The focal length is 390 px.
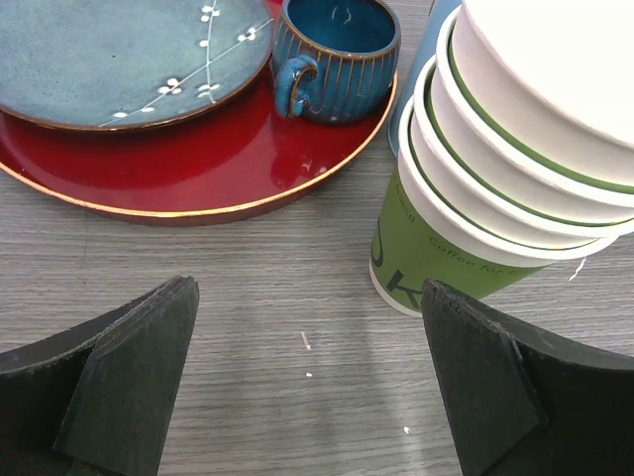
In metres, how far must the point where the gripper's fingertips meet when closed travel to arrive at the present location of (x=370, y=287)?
0.087

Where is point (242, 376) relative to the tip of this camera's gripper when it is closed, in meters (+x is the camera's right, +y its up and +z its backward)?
(-0.035, -0.051, -0.047)

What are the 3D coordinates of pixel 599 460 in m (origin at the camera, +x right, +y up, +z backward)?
(0.046, -0.036, -0.063)

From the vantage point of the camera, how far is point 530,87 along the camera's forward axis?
8.4cm

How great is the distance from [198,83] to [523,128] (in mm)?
235

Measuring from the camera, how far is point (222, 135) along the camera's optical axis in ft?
0.872

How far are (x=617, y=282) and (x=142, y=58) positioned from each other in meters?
0.362

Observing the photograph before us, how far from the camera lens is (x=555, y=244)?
4.72 inches

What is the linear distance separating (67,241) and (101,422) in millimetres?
171

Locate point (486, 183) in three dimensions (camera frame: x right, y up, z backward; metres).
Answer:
(0.048, 0.016, -0.110)

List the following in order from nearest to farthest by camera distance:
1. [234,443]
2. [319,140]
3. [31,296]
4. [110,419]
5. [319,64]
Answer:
[110,419], [234,443], [31,296], [319,64], [319,140]

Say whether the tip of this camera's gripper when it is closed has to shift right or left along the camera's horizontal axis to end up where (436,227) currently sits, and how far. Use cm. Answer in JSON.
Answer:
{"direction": "right", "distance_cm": 4.5}

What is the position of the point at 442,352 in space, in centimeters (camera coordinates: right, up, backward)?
(4.2, -3.8, -13.0)

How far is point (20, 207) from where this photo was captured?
0.227 meters

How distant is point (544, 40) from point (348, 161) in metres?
0.152

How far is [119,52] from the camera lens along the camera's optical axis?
0.915ft

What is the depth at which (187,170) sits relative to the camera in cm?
24.8

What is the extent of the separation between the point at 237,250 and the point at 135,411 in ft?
0.448

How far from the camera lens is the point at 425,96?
0.131 metres

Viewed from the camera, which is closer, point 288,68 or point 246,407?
point 246,407

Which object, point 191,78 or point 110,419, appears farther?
point 191,78

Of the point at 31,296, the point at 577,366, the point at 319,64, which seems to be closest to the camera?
the point at 577,366

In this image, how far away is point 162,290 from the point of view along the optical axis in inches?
5.15

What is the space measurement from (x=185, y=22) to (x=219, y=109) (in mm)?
91

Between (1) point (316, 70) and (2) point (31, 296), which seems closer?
(2) point (31, 296)

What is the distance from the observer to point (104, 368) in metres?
0.085

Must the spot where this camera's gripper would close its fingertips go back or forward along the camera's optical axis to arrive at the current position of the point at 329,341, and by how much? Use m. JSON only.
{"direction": "forward", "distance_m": 0.061}
